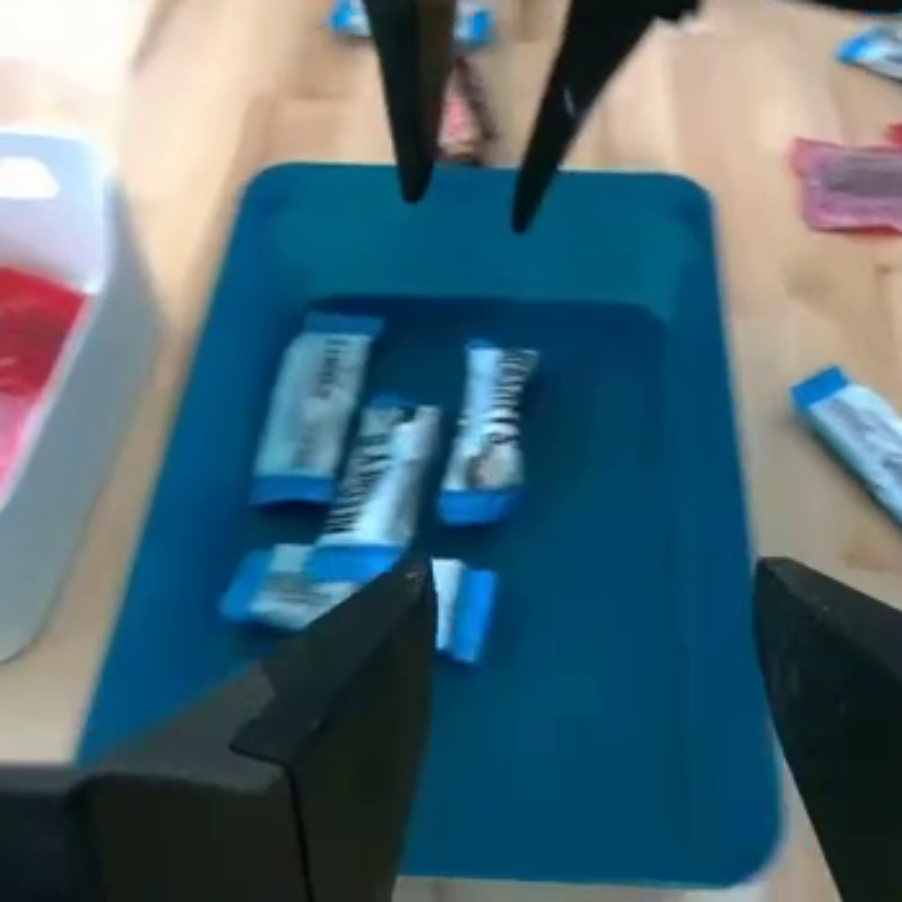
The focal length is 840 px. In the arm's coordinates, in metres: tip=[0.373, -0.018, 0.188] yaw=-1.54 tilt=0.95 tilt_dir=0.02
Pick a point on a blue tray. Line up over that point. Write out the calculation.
Blue tray: pixel (604, 761)
Where the gripper would land: (549, 840)
Error right in the picture ≈ 0.019 m
Error up in the picture ≈ 0.024 m
Picture right, in the arm's axes = (cos(yaw), sin(yaw)) = (cos(-1.54), sin(-1.54)) = (0.031, -1.000)
Picture up, in the arm's axes = (-sin(yaw), cos(yaw)) = (1.000, 0.031)
Move = error right * picture right + error up * picture up = 0.019 * (0.031, -1.000) + 0.024 * (1.000, 0.031) = (0.025, -0.018) m
Goal = tip + move = (0.373, -0.018) + (0.025, -0.018) = (0.398, -0.036) m
Distance to move = sqrt(0.025^2 + (-0.018)^2) = 0.031 m
Already lined up (within 0.02 m)? 0.031 >= 0.02, so no
